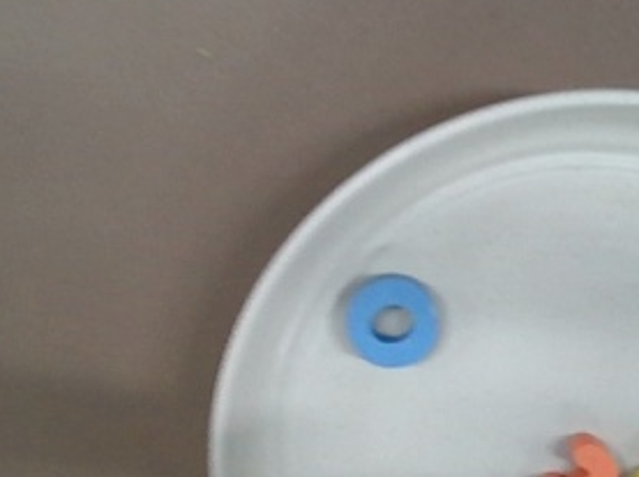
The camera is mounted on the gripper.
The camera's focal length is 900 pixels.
What is the distance between the camera and the spot at <54, 429>? I need it in inches. A rough figure will do. Answer in JSON. -> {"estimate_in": 11}
how far away is the spot at <91, 169> from the spot at <54, 429>
I need it in inches. A rough figure will do. Answer in JSON. -> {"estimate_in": 3}
What's the depth of the spot at <199, 199> in this frame? I need it in inches. A rough figure will do. Answer in JSON. -> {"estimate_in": 10}
In this picture, how far from the camera is the spot at <91, 169>? I need it in inches. A rough figure will do. Answer in JSON. -> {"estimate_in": 10}
Find the depth of the spot at <158, 180>. I need it in inches. A rough figure will do. Answer in JSON. -> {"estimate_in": 10}
From the camera, how far is the spot at <24, 399>? I need it in inches. A rough figure will do. Answer in JSON. -> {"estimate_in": 11}
Estimate the camera's range to the spot at <146, 270>. I need it in inches. A rough figure will do. Answer in JSON. -> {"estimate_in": 10}
